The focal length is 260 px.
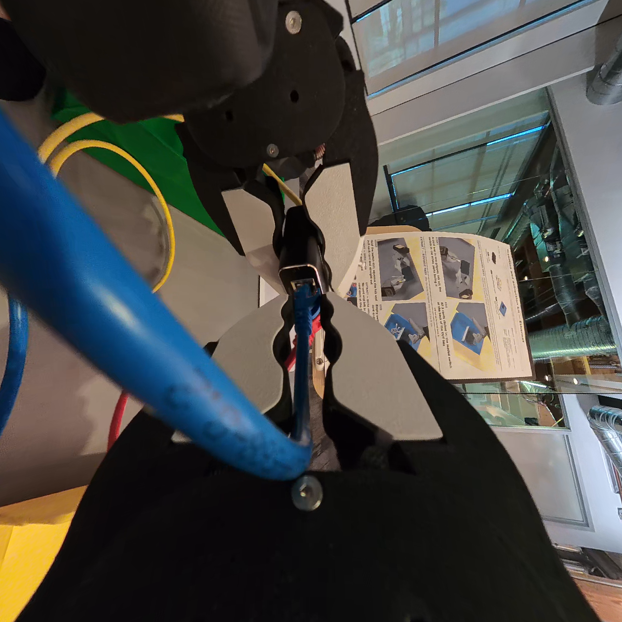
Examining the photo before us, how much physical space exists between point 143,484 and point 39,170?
0.194 ft

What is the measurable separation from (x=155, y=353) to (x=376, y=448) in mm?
53

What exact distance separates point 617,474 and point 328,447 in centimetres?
308.8

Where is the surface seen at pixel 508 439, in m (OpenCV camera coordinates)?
(2.467, 1.608, 3.270)

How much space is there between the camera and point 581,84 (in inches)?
95.51

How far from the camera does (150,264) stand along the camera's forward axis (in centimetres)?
34.0

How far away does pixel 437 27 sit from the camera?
2.391m

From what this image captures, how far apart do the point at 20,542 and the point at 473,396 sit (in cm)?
464.9

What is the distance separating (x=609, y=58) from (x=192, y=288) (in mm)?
3711

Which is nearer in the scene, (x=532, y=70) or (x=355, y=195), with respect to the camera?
(x=355, y=195)

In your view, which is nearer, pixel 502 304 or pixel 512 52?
pixel 502 304

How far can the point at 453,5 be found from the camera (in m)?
2.247

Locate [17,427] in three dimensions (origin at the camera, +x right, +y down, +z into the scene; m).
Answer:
(-0.244, 0.097, 0.217)

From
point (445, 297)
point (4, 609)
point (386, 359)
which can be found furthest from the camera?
point (445, 297)

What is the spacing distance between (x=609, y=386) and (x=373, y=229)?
311.0cm

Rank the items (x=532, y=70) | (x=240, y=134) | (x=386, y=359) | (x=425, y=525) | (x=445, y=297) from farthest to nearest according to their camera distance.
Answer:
(x=532, y=70), (x=445, y=297), (x=240, y=134), (x=386, y=359), (x=425, y=525)

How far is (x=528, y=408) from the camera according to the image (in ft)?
10.958

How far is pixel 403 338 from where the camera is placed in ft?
1.554

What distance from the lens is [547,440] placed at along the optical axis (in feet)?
10.217

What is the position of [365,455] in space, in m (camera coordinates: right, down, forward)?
(0.013, 0.033, 0.060)

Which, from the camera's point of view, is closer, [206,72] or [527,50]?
[206,72]

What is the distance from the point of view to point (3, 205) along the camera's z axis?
32 millimetres

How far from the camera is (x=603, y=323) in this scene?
9.362 feet
